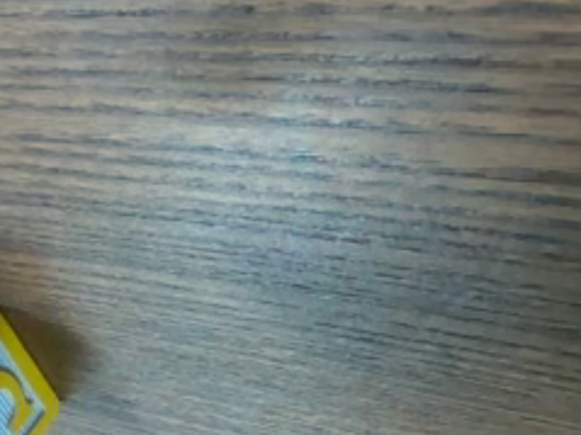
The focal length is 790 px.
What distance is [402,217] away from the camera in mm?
98

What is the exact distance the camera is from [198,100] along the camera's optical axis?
0.321 feet

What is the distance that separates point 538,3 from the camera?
0.074 m

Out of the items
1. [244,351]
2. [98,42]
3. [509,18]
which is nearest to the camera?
[509,18]

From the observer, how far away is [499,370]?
0.108 metres

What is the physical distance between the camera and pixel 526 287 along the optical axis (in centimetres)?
9.7

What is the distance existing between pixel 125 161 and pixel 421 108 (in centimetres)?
4.5

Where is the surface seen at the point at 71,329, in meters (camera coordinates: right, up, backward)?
(-0.040, -0.021, -0.145)

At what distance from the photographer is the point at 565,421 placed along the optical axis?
0.361ft

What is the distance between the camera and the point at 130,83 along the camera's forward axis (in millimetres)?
100

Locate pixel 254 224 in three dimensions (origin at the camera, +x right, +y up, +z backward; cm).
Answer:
(-0.5, -0.1, -10.8)

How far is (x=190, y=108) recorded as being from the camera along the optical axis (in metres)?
0.099

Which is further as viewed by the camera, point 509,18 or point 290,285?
point 290,285

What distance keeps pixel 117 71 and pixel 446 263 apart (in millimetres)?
48

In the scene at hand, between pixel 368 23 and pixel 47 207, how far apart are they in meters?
0.065

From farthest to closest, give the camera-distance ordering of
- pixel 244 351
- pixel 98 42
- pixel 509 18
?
pixel 244 351 > pixel 98 42 > pixel 509 18

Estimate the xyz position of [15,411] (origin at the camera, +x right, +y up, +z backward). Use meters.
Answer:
(-0.053, -0.038, -0.153)

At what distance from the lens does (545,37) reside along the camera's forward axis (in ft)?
0.250

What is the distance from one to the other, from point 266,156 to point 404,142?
19mm

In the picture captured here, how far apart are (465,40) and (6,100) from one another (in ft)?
0.217

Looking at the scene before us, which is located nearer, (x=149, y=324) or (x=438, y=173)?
(x=438, y=173)
